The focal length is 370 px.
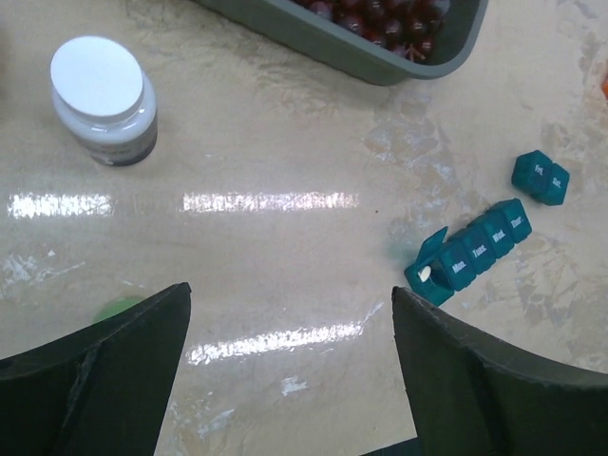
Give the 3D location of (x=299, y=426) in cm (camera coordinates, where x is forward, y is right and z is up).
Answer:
(28.8, -0.8, -15.3)

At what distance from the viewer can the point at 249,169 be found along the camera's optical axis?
0.936 feet

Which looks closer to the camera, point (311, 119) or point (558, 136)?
point (311, 119)

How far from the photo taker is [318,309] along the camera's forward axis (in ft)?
0.983

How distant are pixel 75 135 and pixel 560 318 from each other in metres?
0.478

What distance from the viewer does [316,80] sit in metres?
0.312

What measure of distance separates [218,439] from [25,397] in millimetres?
239

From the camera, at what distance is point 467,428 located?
7.7 centimetres

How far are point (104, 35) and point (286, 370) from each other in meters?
0.275

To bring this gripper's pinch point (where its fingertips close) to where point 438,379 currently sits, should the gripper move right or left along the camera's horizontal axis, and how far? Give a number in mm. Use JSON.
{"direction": "right", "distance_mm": 41}

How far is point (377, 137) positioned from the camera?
1.085ft

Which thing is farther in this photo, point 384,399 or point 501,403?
point 384,399

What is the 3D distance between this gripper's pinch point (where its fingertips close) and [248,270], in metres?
0.138

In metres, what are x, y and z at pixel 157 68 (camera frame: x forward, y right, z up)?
(0.265, -0.110, 0.117)

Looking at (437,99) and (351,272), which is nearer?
(351,272)

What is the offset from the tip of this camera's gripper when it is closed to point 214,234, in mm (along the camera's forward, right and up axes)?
(125, -62, 22)

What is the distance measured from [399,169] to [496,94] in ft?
0.509

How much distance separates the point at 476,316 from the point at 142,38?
14.69 inches

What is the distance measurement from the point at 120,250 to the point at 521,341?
1.266ft

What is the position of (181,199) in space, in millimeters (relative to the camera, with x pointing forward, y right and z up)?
(266, -92, 23)

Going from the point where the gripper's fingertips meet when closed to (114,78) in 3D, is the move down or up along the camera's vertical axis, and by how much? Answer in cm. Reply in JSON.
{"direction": "up", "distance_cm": 9.7}

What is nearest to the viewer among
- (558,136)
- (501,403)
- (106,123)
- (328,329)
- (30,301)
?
(501,403)

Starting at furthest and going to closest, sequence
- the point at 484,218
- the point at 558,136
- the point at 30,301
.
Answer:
the point at 558,136
the point at 484,218
the point at 30,301

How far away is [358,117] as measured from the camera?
1.065 feet

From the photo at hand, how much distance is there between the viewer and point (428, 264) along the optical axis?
32.4cm

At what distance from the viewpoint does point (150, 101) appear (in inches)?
7.83

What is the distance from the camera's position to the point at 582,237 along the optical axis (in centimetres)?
42.7
